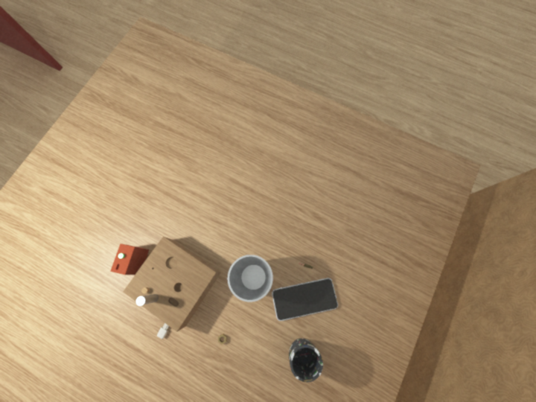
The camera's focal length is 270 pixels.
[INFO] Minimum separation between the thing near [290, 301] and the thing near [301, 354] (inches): 2 inches
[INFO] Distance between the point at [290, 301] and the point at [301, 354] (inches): 5 inches
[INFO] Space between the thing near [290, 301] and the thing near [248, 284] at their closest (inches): 1 inch
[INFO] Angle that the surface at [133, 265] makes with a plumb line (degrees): 0 degrees
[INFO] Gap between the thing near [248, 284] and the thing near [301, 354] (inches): 5 inches
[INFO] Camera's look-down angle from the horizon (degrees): 75 degrees
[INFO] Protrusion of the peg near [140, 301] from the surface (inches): 3 inches
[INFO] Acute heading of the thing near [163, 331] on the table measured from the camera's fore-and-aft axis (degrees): 30 degrees
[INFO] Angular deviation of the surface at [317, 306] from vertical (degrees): 90 degrees
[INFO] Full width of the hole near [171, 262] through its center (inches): 1 inch
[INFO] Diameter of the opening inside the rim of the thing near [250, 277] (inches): 4 inches
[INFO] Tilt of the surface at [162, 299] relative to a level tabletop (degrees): 1 degree
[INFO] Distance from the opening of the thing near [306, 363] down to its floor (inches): 3 inches
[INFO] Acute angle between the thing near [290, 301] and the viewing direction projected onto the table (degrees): 82 degrees
